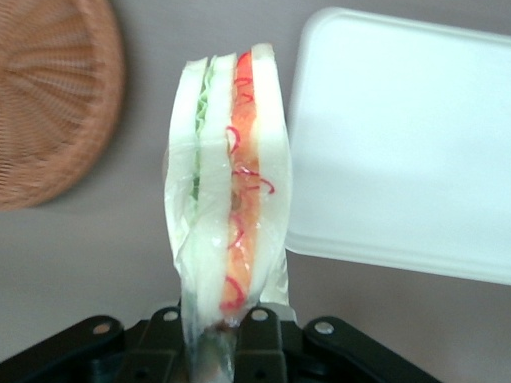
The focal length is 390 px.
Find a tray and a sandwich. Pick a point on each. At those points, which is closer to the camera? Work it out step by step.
Tray: pixel (453, 145), depth ~ 42.3 cm
Sandwich: pixel (229, 215), depth ~ 13.4 cm
Compare the depths: 13.4 < 42.3
Answer: sandwich
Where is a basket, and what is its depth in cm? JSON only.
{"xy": [4, 75], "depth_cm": 40.1}
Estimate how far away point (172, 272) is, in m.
0.46
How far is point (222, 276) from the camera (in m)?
0.13
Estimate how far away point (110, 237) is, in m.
0.45
